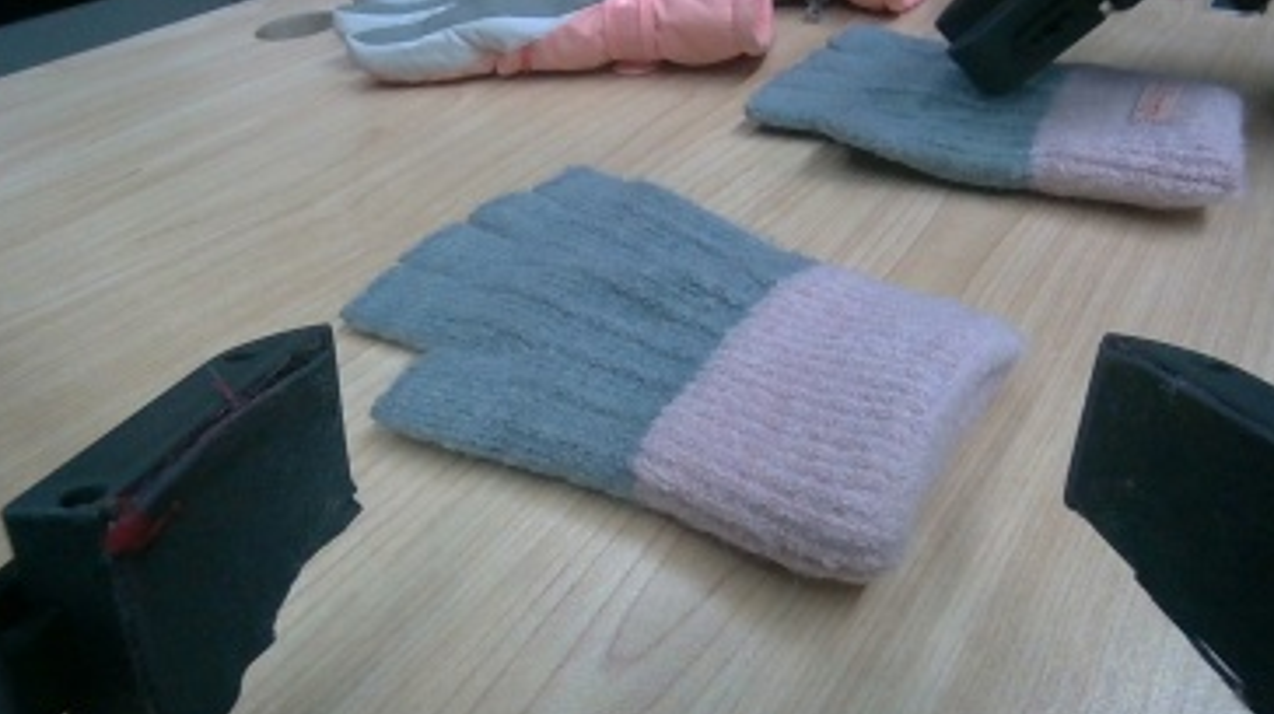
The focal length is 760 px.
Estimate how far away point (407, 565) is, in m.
0.150
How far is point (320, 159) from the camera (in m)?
0.296
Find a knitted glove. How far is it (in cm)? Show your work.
Position in the image: (1107, 134)
Endpoints: (773, 80), (1239, 159)
Apparent size = sqrt((1239 - 773)^2 + (159 - 80)^2) = 473 px
True size: about 14.9 cm
Distance from the camera = focal length * true size / apparent size = 760 * 14.9 / 473 = 23.9 cm
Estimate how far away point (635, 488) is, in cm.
15.2
